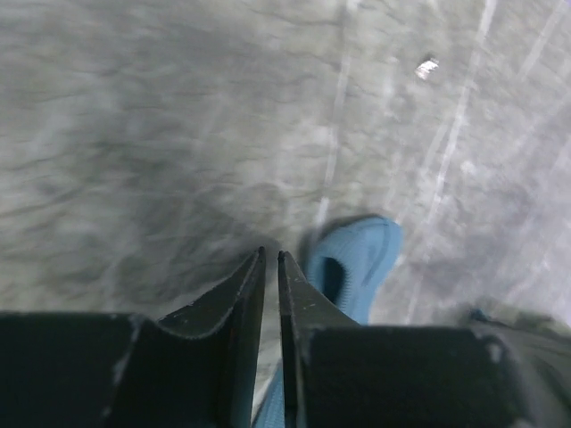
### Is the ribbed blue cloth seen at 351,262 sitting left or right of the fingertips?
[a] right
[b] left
a

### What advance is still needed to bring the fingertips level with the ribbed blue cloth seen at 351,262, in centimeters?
0.9 centimetres

